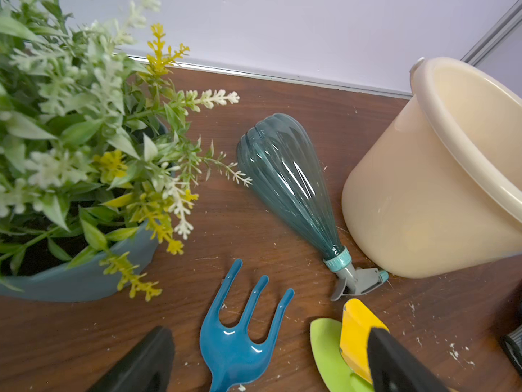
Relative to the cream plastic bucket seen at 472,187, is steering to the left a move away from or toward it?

Away from.

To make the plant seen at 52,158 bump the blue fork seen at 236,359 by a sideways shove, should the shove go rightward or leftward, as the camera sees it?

Rightward.

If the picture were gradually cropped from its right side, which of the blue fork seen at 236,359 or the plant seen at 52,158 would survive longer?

The plant.

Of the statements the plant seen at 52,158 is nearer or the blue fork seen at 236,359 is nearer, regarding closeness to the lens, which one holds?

The plant is nearer.

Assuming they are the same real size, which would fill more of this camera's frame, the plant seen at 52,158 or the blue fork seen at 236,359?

The plant.

